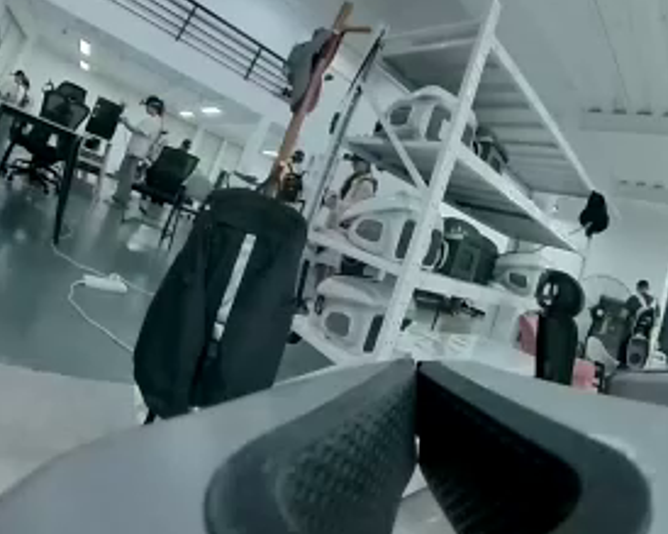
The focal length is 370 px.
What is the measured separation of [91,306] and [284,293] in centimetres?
140.2

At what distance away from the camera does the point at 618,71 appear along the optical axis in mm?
2016

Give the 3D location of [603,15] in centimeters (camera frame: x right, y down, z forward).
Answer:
(168.0, -154.6, 156.9)

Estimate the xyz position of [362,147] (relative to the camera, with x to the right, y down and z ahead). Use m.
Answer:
(0.110, -0.501, 1.493)

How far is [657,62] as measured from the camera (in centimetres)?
169.0

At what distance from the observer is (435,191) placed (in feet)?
3.37

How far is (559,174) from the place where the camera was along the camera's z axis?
2.02m

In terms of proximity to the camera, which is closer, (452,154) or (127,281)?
(452,154)

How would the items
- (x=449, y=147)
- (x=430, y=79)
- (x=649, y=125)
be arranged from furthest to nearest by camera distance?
(x=649, y=125), (x=430, y=79), (x=449, y=147)

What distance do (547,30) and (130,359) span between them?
10.176 ft

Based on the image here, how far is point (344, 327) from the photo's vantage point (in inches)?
53.59

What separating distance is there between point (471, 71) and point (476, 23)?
0.777ft

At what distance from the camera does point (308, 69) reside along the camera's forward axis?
0.89 meters

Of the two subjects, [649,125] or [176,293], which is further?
[649,125]

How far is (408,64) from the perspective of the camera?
4.635ft

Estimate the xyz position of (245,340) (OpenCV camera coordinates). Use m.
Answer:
(-0.199, 0.165, 0.851)

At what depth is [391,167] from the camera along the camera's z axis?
1.66 meters

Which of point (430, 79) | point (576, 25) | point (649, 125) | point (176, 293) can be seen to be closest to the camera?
point (176, 293)

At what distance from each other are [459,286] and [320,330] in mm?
545

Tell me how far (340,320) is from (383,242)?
34.2cm

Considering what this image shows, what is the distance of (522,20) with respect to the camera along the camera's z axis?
1.94 metres

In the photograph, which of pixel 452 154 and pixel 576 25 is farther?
pixel 576 25

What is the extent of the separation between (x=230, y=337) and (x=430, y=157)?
32.80 inches
